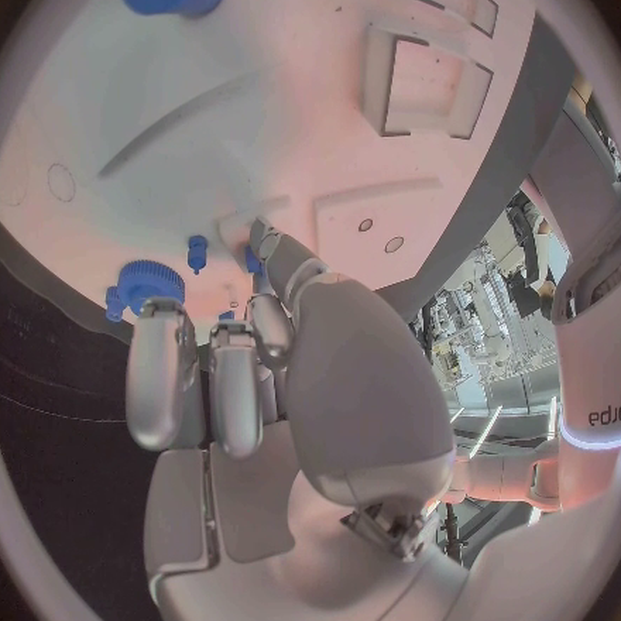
camera-to-spot at (266, 206) distance	5 inches.
closer: the spot at (460, 181) or the spot at (209, 188)	The spot at (209, 188).
the spot at (206, 220) camera depth	4 inches.
line length the spot at (266, 206) to the spot at (261, 155)	1 inch.
